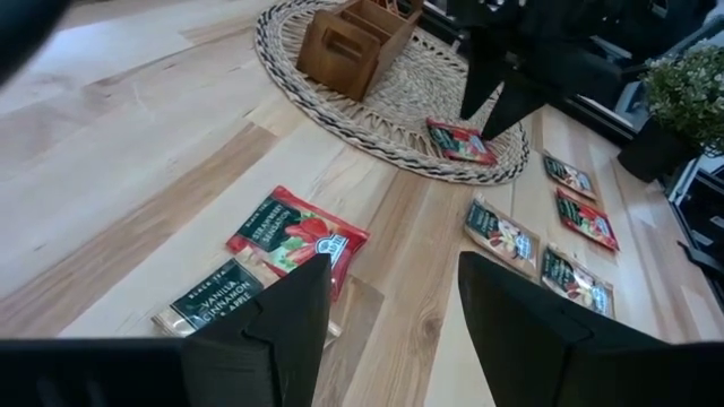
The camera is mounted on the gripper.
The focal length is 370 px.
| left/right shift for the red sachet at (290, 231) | Left: 0.061 m. |
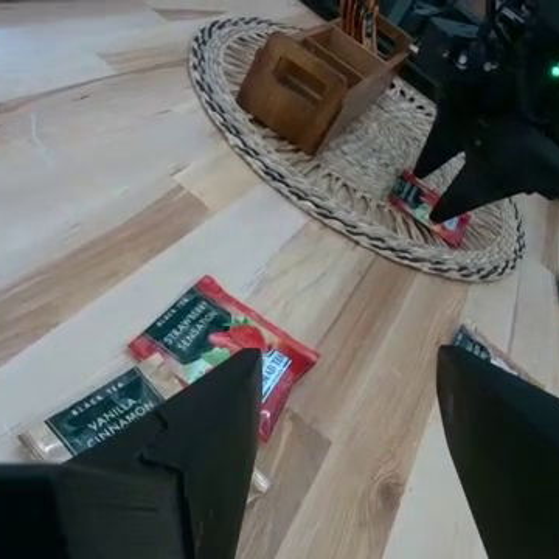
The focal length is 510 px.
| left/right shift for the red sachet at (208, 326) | Left: 0.061 m. |
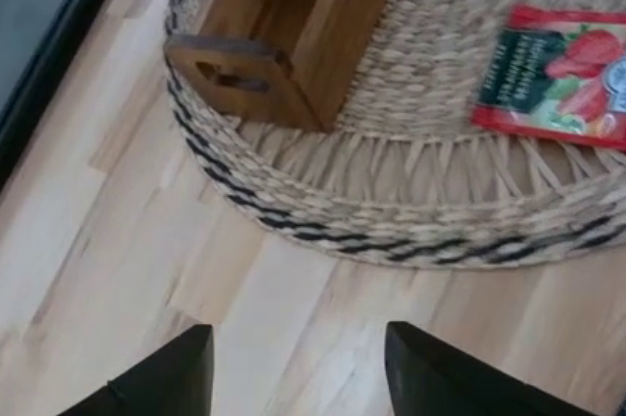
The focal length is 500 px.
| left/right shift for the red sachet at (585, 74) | Right: 0.136 m. |
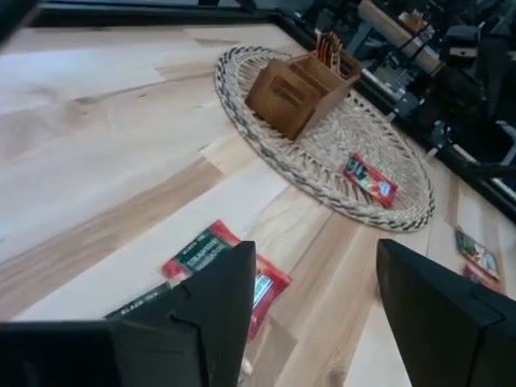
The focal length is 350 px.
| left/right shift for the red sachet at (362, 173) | Right: 0.087 m. |
